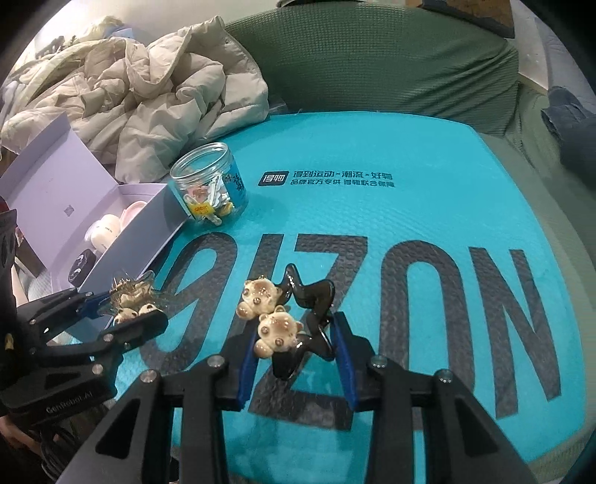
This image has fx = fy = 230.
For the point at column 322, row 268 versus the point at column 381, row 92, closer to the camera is the point at column 322, row 268.
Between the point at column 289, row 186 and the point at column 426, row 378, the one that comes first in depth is the point at column 426, row 378.
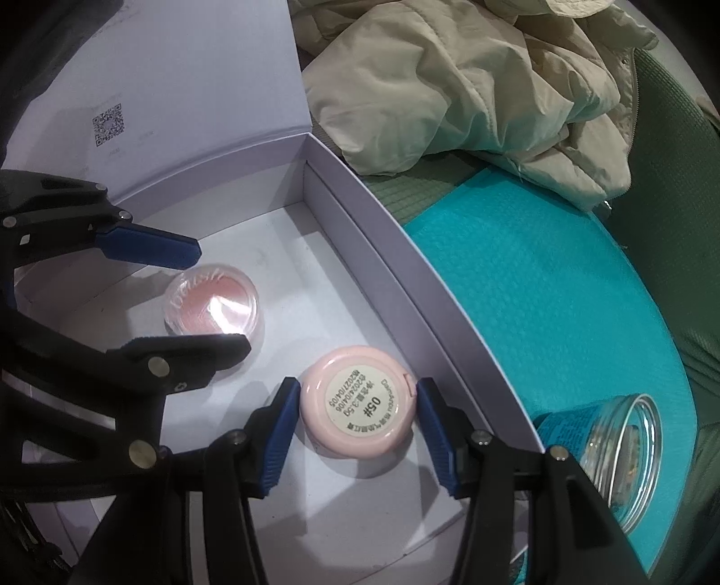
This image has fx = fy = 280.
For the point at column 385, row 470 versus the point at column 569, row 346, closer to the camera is the point at column 385, row 470.
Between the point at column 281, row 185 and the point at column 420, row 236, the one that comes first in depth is the point at column 281, row 185.
